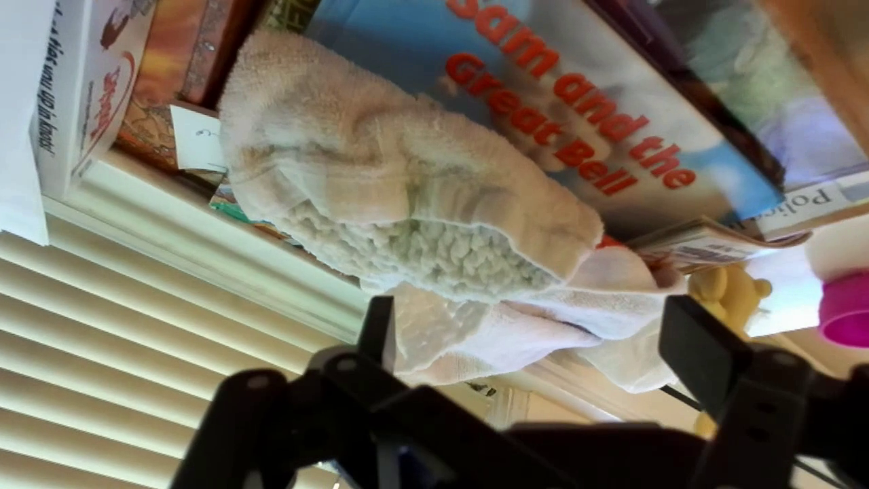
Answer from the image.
Q1. Which sits closer to the frame's right border: the yellow toy or the book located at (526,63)?
a) the book
b) the yellow toy
A1. b

Q2. A cursor meant for the yellow toy was placed on the book by mistake. Which direction, as seen in this photo, corrects it: right or left?
a) left
b) right
A2. b

Q3. Using a depth slice that isolates whichever of the yellow toy and the book is nearer, would the slice contain the book?
a) yes
b) no
A3. a

Q4. Which side edge of the image, left or right, would the pink cup reach first if pushed sideways along the shortest route out?
a) right
b) left
A4. a

